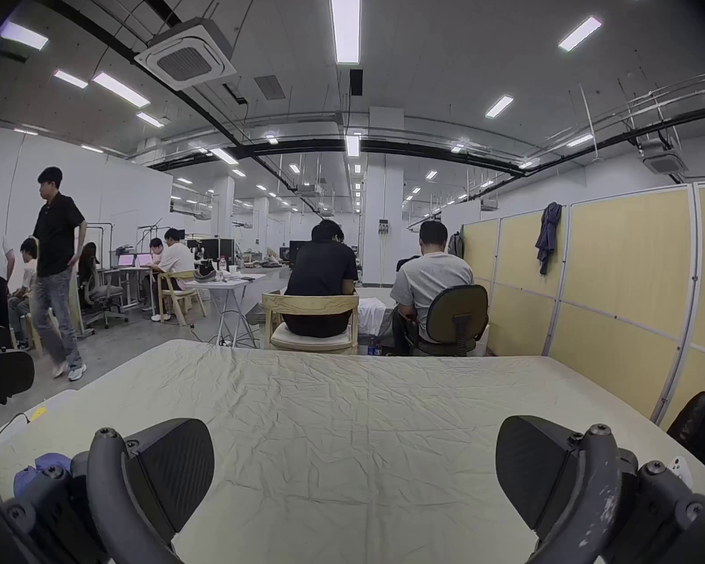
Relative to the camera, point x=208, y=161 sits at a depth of 5.80 metres.
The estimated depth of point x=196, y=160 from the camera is 5.77 metres.
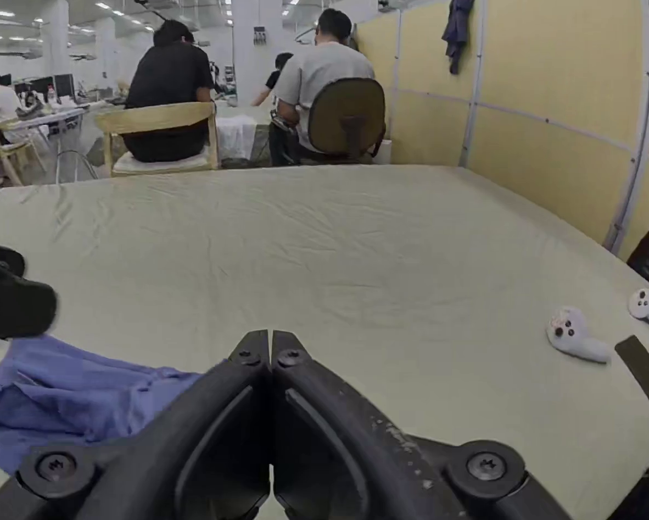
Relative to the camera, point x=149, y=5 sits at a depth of 4.83 metres.
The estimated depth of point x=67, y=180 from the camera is 1.51 metres.
